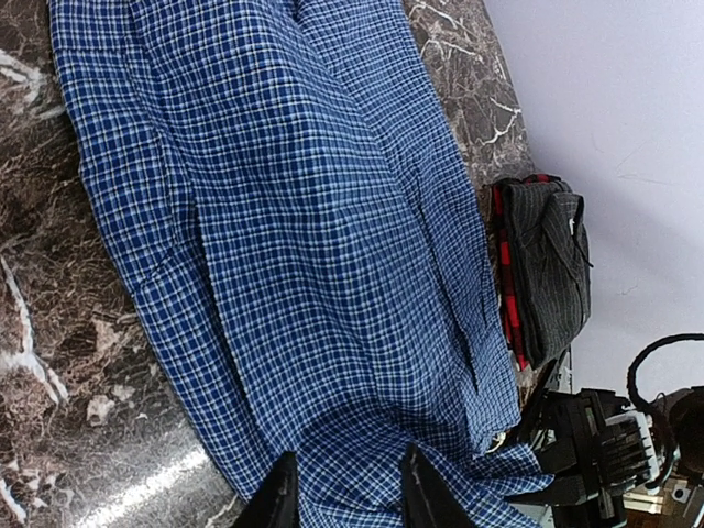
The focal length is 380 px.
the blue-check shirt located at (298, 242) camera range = 19.2 cm.
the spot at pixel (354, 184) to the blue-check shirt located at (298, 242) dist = 4.3 cm.
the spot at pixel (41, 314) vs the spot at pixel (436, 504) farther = The spot at pixel (41, 314).
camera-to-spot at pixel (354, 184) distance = 19.9 cm.
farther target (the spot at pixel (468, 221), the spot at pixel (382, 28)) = The spot at pixel (468, 221).
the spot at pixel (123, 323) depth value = 15.7 cm.
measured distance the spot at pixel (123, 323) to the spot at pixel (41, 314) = 4.1 cm.
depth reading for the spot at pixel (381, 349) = 21.2 cm.
